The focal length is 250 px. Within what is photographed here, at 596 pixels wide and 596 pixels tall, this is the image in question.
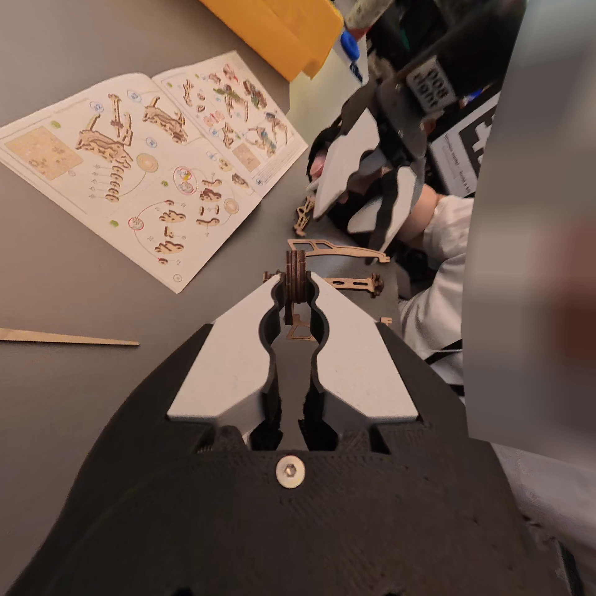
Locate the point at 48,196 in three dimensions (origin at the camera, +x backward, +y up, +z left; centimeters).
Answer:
(-16.2, 6.6, 16.1)

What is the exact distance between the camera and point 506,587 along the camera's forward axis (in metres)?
0.037

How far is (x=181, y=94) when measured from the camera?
0.246 m

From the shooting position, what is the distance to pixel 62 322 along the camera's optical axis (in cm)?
15.2

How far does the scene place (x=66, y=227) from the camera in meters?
0.164

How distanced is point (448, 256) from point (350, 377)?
45.4cm

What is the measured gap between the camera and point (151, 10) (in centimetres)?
25.1

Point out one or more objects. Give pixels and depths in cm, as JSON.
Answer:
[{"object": "thin wooden stick", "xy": [67, 337], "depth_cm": 14.9}, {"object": "open instruction booklet", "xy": [145, 167], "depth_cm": 20.0}, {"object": "wooden model", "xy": [295, 282], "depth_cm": 14.3}, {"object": "dark worktop", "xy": [48, 387], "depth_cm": 14.1}, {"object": "yellow bin", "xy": [283, 35], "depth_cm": 32.7}]

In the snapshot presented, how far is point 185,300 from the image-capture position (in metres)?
0.202

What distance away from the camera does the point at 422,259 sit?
1.166 metres

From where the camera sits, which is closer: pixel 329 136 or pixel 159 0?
pixel 329 136

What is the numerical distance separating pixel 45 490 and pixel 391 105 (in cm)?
34.5

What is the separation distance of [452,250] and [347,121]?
0.340 m

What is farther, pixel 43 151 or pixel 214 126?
pixel 214 126

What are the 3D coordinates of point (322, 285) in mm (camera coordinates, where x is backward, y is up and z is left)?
(-120, 6, -12)

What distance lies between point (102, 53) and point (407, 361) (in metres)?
0.324

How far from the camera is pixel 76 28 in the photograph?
199mm
